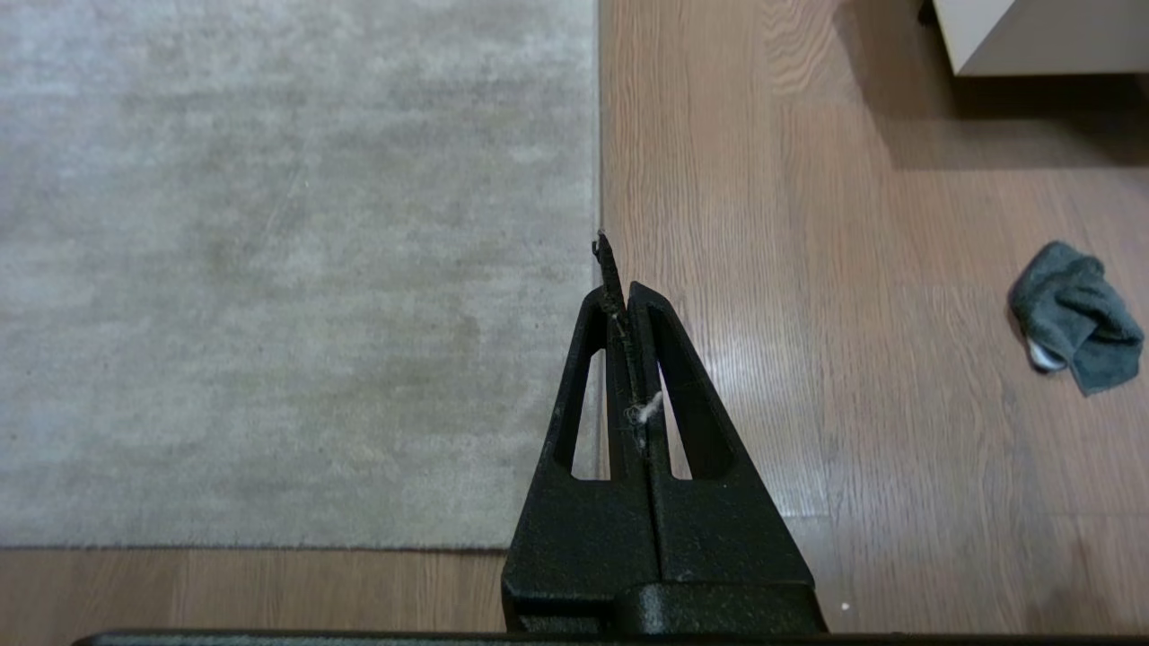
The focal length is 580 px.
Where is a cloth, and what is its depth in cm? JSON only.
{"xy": [1073, 314], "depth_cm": 71.6}
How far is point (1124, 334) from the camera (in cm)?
70.3
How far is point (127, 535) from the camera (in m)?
0.702
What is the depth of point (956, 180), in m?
0.824
